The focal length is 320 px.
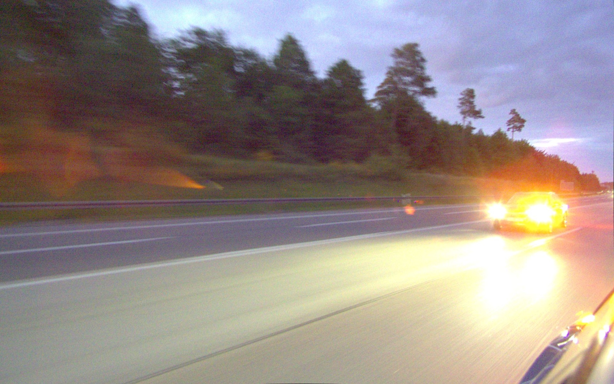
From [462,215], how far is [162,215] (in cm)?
1630

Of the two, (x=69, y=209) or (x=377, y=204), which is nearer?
(x=69, y=209)

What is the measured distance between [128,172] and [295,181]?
12.8 metres

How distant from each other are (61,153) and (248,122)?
19741mm

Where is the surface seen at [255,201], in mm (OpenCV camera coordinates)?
(-2964, 793, 19955)

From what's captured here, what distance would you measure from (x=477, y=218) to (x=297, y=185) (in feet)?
46.4

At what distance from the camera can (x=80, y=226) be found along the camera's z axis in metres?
12.3

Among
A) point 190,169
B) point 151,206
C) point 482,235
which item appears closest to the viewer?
point 482,235

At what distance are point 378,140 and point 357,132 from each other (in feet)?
14.7

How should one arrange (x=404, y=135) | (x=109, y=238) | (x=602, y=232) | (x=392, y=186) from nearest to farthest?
1. (x=109, y=238)
2. (x=602, y=232)
3. (x=392, y=186)
4. (x=404, y=135)

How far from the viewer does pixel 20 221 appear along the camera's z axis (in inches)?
498

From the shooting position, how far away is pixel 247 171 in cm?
2481

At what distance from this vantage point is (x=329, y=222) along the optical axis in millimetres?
13977

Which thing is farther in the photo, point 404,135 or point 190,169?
point 404,135

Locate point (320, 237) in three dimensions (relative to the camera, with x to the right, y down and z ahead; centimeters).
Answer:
(54, 144, 953)

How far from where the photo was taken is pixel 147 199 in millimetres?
16097

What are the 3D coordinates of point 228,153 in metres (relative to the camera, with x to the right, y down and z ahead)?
(-7.61, -3.41, 32.24)

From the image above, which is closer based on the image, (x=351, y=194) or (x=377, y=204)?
(x=377, y=204)

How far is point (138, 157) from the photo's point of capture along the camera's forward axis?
2115cm

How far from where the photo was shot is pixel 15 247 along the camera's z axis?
794 cm

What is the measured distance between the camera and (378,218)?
1609 cm

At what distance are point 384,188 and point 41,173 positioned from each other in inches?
1142

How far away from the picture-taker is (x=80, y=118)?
24.9m
